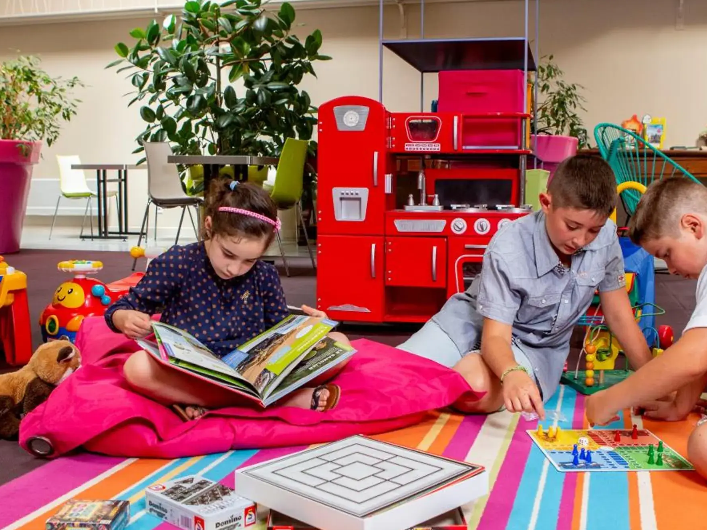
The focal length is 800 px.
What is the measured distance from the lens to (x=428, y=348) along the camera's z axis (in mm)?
2246

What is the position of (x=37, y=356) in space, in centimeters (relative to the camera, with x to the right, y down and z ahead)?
(-81, 23, 207)

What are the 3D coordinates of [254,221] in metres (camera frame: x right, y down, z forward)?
(-0.23, -0.10, 1.87)

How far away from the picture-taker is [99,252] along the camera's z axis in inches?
250

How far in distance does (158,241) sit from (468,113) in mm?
4562

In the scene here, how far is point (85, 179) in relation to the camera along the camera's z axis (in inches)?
310

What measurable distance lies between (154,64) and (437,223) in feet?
10.8

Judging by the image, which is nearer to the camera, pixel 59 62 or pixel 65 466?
pixel 65 466

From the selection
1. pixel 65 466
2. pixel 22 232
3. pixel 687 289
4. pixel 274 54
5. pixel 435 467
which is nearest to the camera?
pixel 435 467

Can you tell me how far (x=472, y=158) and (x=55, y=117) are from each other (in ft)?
19.5

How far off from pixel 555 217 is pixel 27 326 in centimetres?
184

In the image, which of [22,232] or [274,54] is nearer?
[274,54]

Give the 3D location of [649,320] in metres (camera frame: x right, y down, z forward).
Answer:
(0.99, 0.19, 2.68)

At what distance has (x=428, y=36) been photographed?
7.46 m

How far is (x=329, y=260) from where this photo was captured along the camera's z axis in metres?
3.36

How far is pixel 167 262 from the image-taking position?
1.99 metres

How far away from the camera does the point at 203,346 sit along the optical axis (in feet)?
6.34

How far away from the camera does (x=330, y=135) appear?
3.33 m

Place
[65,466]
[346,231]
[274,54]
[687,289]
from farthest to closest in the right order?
1. [274,54]
2. [687,289]
3. [346,231]
4. [65,466]

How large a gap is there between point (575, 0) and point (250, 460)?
245 inches

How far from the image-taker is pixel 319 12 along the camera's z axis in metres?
7.56

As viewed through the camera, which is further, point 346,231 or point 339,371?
point 346,231

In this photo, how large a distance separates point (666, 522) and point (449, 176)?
231 cm
